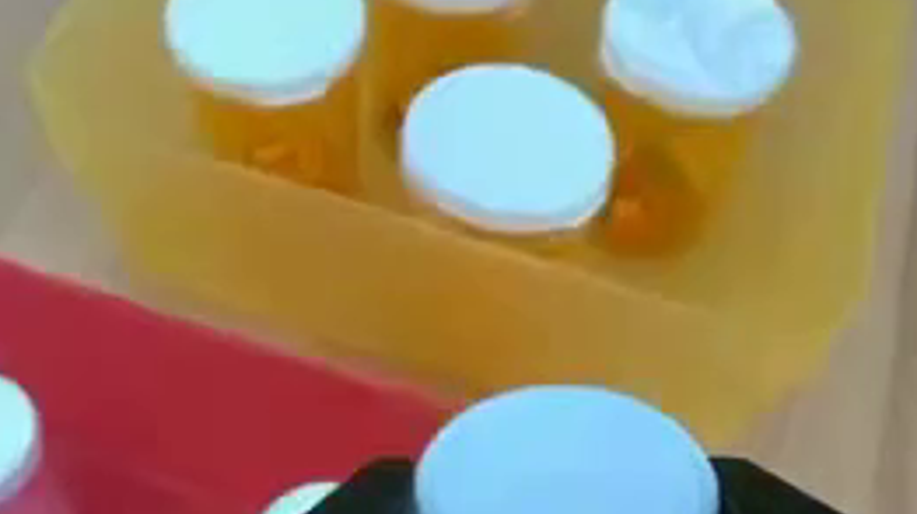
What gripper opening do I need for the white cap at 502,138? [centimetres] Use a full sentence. To grasp the white cap at 502,138, the gripper must open about 4.6 cm.
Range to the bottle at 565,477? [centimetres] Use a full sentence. Judging by eye, the bottle at 565,477 is 10.1 cm from the camera.
